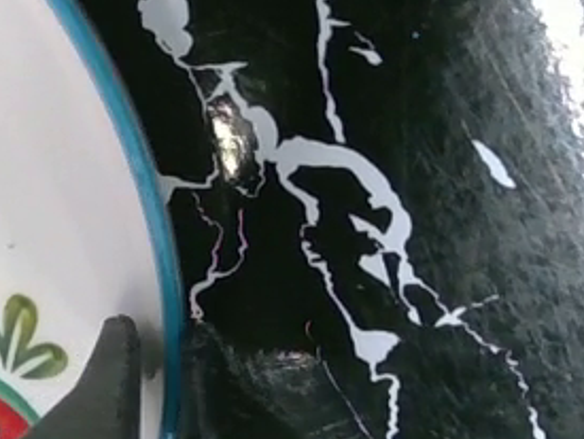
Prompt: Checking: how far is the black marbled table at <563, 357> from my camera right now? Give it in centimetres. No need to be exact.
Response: The camera is 15 cm from the black marbled table at <563, 357>.

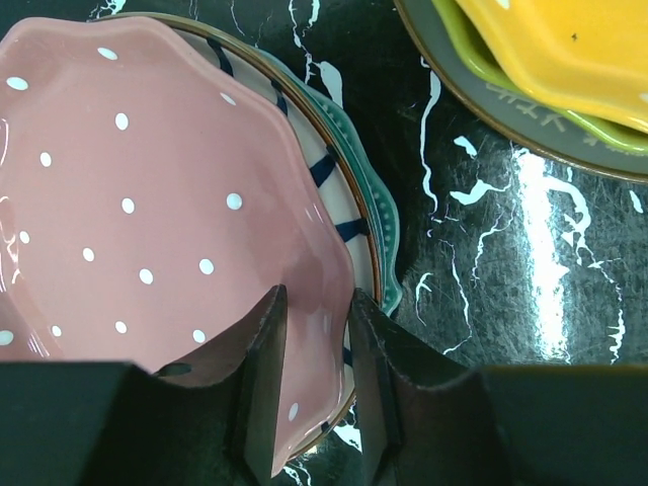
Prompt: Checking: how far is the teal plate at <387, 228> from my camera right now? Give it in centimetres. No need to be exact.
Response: The camera is 16 cm from the teal plate at <387, 228>.

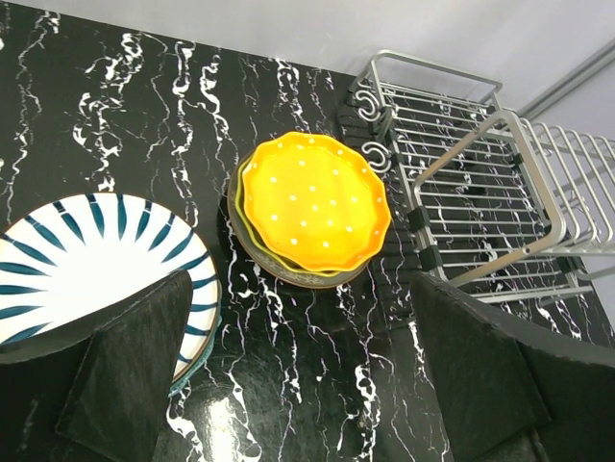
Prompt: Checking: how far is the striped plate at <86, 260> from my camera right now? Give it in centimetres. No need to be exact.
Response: The camera is 35 cm from the striped plate at <86, 260>.

